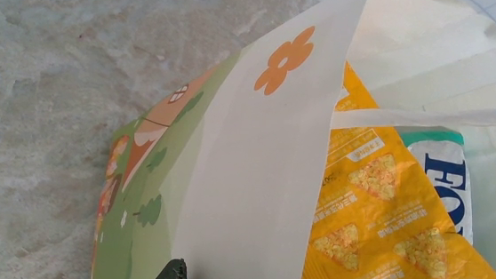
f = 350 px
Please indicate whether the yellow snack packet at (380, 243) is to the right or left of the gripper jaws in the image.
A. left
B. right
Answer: B
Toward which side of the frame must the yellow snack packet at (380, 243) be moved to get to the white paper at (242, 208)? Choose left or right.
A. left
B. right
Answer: A
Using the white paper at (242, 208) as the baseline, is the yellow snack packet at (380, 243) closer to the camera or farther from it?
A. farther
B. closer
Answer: A
